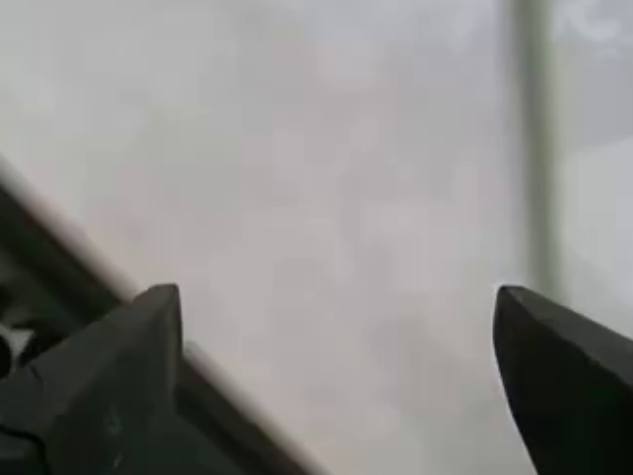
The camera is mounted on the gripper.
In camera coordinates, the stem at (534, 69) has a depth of 16.3 cm.
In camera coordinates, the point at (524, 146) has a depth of 17.0 cm.
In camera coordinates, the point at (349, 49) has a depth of 15.7 cm.
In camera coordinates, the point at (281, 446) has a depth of 19.0 cm.
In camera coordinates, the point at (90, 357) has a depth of 7.6 cm.
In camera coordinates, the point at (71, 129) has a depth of 15.5 cm.
